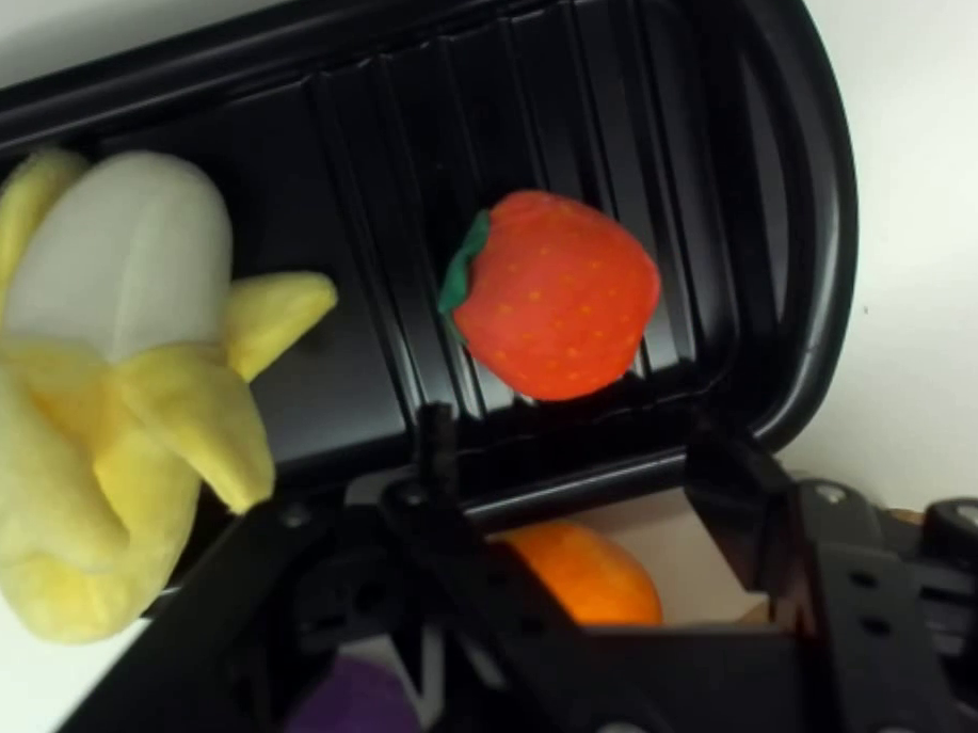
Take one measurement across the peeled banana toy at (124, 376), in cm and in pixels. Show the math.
Real size ≈ 12.4 cm
Edge pixels: (38, 635), (195, 167)
Size in the image = √((195 - 38)² + (635 - 167)²) = 494 px
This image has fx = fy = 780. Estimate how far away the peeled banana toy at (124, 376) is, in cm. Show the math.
Distance = focal length · real size / size in the image = 780 · 12.4 / 494 = 19.6 cm
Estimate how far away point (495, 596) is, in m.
0.093
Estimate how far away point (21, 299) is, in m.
0.191
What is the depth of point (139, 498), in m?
0.195
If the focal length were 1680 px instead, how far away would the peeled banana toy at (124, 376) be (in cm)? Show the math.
Distance = focal length · real size / size in the image = 1680 · 12.4 / 494 = 42.2 cm
